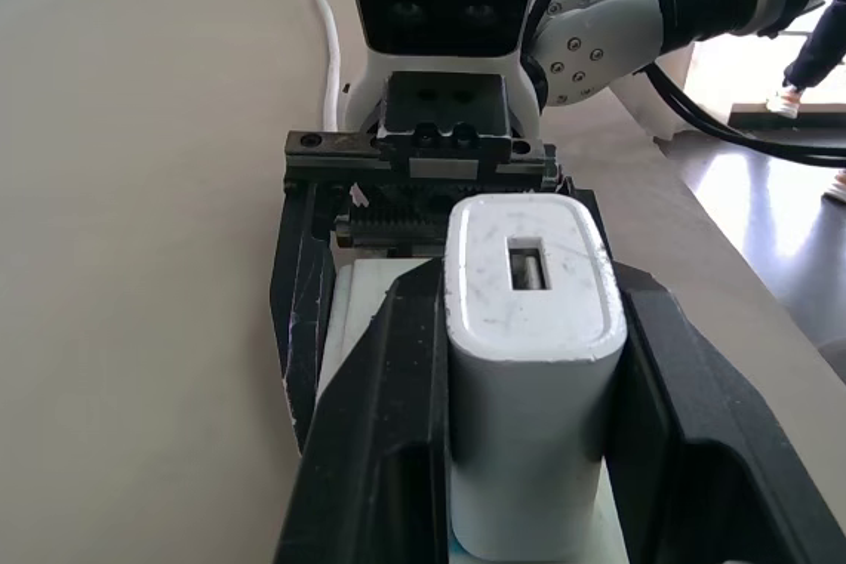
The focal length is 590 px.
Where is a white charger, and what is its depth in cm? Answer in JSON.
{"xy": [532, 364], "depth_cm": 6.7}
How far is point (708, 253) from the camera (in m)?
0.222
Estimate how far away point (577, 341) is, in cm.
6.8
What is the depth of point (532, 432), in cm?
7.3
